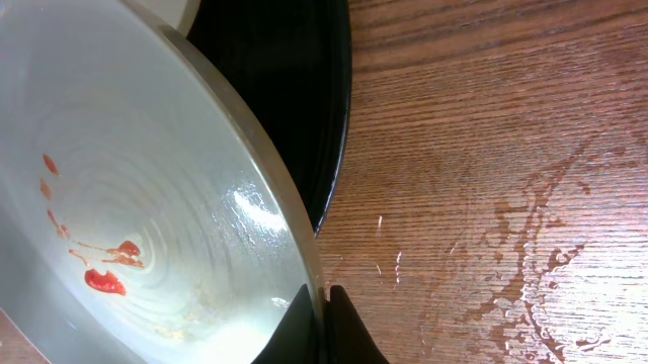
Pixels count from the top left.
Measured from the camera, point <436, 209> is 0.160 m away.
Point <536, 322> has a depth from the camera of 0.156 m.
The estimated depth of point <298, 156> from the camera is 0.172 m.
The camera depth at point <391, 94> is 0.157 m.
The direct distance between point <298, 156> and point <391, 94> works out to 0.056 m.
